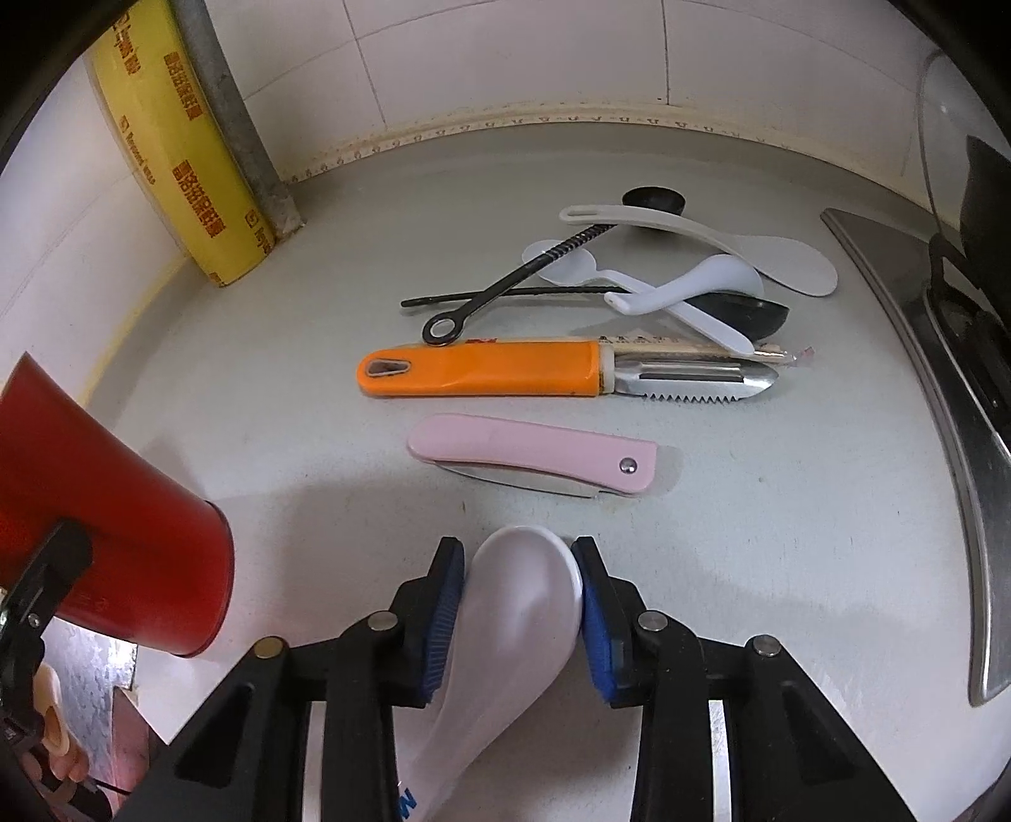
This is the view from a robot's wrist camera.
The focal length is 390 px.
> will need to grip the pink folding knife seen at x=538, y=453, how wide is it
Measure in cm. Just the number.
2.5
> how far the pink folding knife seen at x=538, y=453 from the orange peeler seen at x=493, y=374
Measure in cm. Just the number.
4.0
